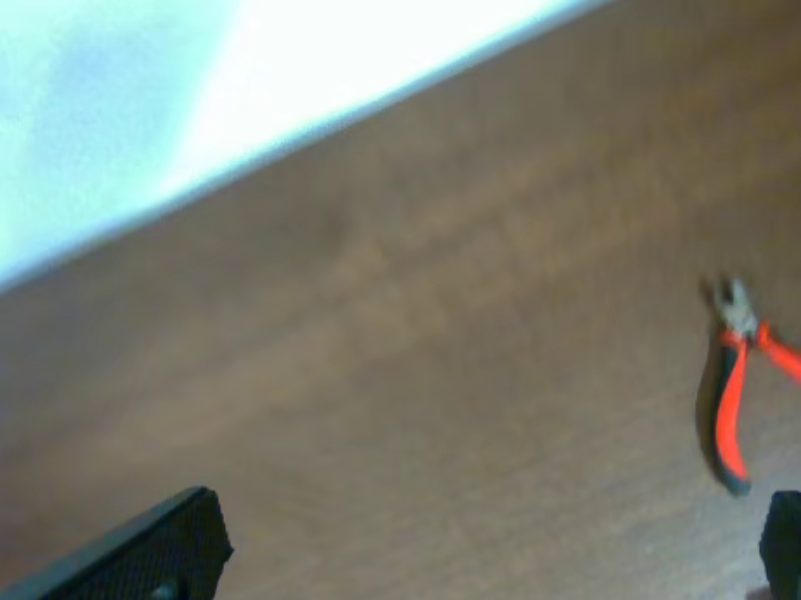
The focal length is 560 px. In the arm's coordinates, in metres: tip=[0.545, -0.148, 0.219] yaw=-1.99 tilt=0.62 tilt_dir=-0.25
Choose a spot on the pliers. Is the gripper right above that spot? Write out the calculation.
Pliers: at (744, 335)
Going straight down, the gripper lands at: (535, 446)
Offset right in the image ≈ 0.113 m
Offset up in the image ≈ 0.059 m
Image right, in the arm's axes = (cos(yaw), sin(yaw)) = (cos(-1.99), sin(-1.99)) = (-0.407, -0.913)
Image up, in the arm's axes = (-sin(yaw), cos(yaw)) = (0.913, -0.407)
Move = offset right · image right + offset up · image up = 0.113 · (-0.407, -0.913) + 0.059 · (0.913, -0.407) = (0.008, -0.127) m
Target = tip + move = (0.545, -0.148) + (0.008, -0.127) = (0.553, -0.275) m
Length of the move = √(0.008² + (-0.127)²) = 0.127 m
Lined up (within 0.02 m)? 0.127 ≥ 0.02, so no
